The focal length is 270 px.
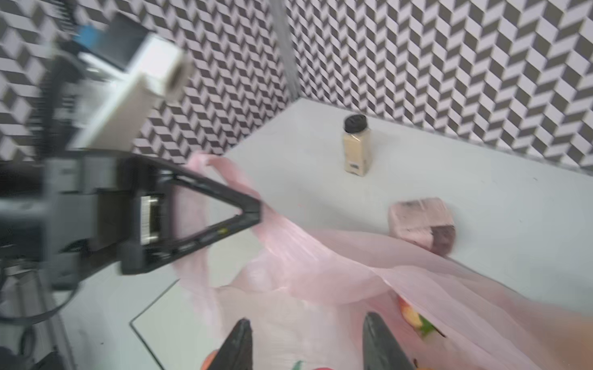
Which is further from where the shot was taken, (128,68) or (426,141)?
(426,141)

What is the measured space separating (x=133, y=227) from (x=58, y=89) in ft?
0.275

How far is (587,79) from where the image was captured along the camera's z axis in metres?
0.388

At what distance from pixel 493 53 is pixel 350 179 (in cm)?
30.3

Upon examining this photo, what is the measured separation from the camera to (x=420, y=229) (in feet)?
1.180

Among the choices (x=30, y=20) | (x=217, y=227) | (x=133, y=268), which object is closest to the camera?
(x=133, y=268)

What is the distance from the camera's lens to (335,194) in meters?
0.507

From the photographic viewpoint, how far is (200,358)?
35.5cm

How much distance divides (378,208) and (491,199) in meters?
0.173

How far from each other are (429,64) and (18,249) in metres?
0.605

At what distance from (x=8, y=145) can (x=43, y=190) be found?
0.460 m

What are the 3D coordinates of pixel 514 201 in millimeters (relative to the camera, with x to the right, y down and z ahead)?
(338, 23, 425)

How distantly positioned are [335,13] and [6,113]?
629mm

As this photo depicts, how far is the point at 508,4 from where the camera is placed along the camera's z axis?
1.296 feet

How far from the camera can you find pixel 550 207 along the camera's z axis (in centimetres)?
40.6

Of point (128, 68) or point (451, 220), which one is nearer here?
point (128, 68)

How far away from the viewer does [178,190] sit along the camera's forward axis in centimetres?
17.2

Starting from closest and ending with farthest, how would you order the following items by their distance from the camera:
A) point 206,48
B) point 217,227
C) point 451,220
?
1. point 217,227
2. point 451,220
3. point 206,48

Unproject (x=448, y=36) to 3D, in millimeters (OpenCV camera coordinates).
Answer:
(265, -245, 469)

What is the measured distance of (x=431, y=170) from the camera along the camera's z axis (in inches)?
19.72

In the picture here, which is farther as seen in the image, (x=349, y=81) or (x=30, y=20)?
(x=349, y=81)

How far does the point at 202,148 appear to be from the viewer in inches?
28.34

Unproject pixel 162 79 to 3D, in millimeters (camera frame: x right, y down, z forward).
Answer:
(-80, -59, 159)
